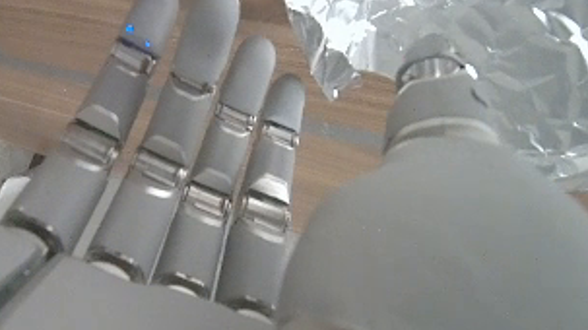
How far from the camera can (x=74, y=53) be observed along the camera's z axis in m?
0.286

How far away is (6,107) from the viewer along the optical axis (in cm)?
42.4

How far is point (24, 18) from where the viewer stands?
0.854 ft

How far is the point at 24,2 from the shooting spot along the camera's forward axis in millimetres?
245

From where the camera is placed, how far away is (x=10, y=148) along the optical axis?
0.567 metres

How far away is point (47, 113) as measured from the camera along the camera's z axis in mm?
406

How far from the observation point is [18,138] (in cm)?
52.8

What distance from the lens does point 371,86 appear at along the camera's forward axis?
9.26 inches
